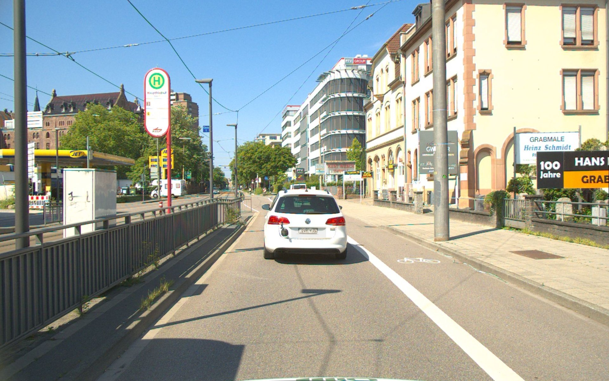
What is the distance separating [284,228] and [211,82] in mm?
8716

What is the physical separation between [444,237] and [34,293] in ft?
37.2

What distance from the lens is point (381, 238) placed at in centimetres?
1519

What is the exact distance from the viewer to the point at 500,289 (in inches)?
302

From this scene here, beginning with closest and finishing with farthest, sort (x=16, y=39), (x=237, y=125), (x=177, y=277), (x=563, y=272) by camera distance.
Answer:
(x=16, y=39) → (x=177, y=277) → (x=563, y=272) → (x=237, y=125)

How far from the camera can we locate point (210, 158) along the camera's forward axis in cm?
1657

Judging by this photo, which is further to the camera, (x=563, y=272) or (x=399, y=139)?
(x=399, y=139)

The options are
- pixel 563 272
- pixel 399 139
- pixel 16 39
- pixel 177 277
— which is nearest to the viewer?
pixel 16 39

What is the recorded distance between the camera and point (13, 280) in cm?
416

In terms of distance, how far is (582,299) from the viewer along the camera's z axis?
6.56 meters

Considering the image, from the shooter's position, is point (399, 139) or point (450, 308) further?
point (399, 139)

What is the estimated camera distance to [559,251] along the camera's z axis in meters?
10.7

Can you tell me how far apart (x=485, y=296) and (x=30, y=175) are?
5785 millimetres

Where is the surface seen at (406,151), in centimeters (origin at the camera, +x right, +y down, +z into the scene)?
(742, -265, 3936)

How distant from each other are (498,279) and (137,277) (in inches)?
225

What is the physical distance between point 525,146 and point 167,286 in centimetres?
1460

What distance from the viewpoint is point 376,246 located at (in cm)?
1279

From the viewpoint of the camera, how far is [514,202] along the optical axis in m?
15.8

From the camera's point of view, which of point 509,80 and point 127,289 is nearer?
point 127,289

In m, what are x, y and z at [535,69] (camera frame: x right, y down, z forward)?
(12.49, -6.18, 28.26)

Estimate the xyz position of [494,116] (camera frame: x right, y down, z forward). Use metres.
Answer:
(10.16, -3.73, 28.08)

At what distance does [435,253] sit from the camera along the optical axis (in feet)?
38.8

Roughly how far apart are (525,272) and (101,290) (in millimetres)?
6511
